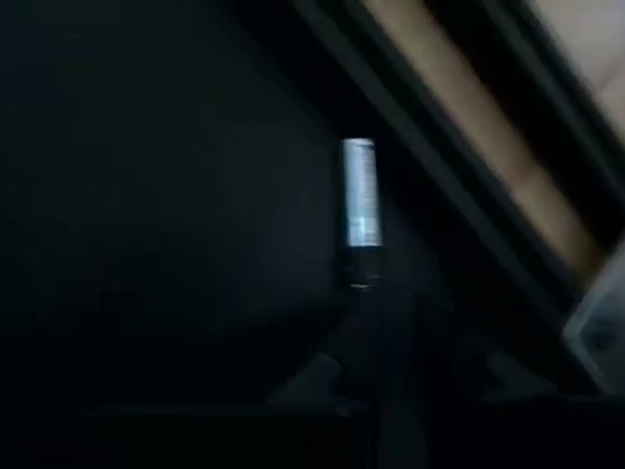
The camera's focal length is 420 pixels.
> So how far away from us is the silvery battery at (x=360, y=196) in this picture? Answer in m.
about 0.134 m
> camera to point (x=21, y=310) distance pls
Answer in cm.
about 11.3 cm
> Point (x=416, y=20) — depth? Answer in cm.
about 14.5 cm
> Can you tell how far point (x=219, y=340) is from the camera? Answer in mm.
about 123 mm
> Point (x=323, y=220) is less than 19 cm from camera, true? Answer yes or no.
yes
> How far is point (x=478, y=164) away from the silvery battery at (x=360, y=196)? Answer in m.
about 0.040 m
